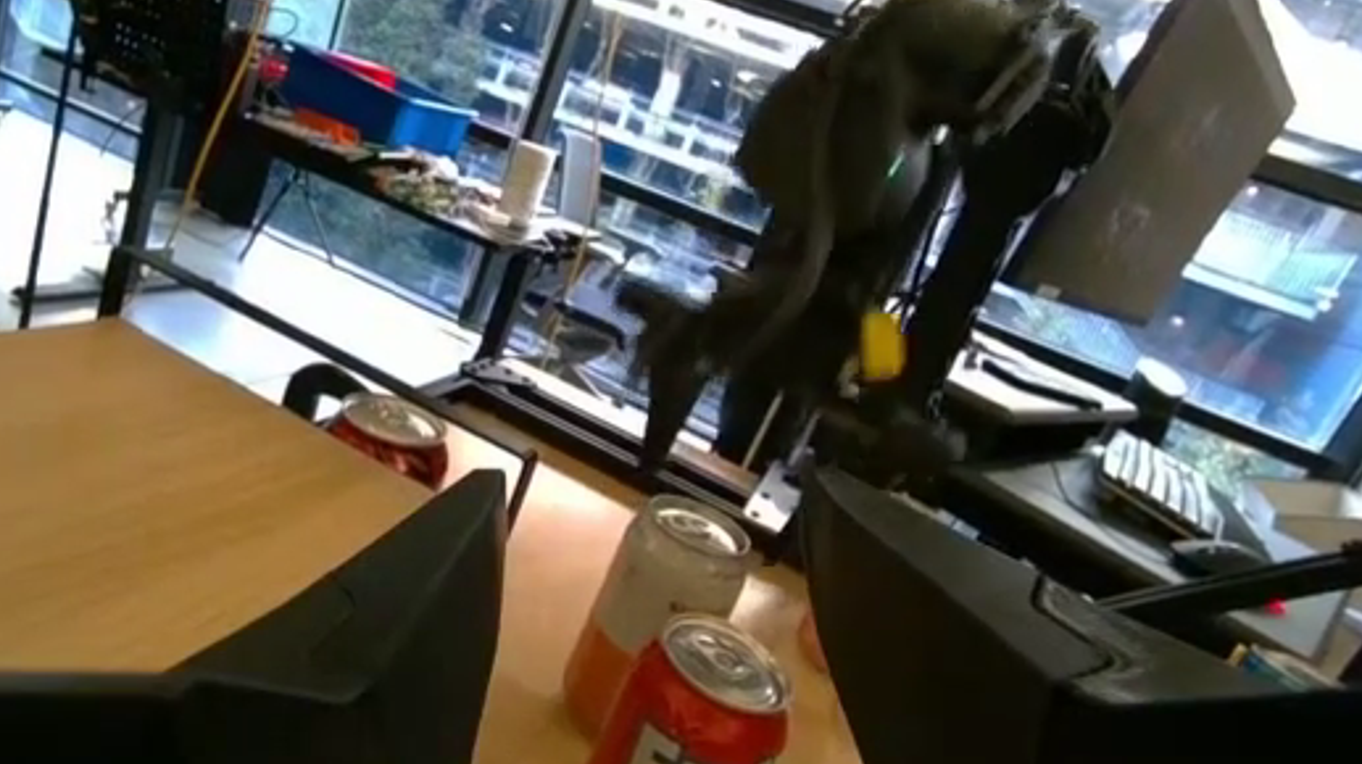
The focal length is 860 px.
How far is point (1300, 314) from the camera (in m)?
3.04
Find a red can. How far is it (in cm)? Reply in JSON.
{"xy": [688, 749], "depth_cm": 30.5}
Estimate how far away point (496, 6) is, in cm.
342.7
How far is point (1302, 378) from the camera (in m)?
3.08
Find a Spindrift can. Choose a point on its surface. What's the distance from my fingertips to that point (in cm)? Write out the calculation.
Where the fingertips would meet: pixel (650, 504), depth ≈ 11.0 cm
Spindrift can: pixel (683, 554), depth ≈ 41.4 cm
Ahead = object depth − fingertip depth = 41.4 − 11.0 = 30.4 cm
Right of the fingertips ≈ 4.4 cm
Down from the fingertips ≈ 7.8 cm
Straight-line distance = √(ahead² + right² + down²) = √(30.4² + 4.4² + 7.8²) = 31.7 cm
